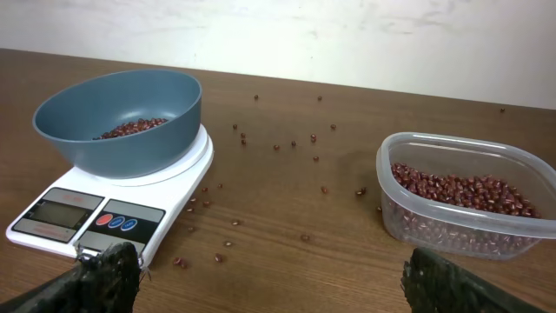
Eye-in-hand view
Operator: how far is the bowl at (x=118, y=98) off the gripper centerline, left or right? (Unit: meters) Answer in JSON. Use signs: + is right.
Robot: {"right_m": -0.211}
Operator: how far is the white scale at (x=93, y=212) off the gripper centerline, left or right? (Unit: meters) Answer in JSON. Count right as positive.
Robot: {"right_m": -0.188}
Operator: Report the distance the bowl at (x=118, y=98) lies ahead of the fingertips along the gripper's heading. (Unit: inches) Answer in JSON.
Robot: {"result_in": 11.7}
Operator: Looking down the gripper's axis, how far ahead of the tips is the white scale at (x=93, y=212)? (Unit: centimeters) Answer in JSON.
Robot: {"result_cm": 16.4}
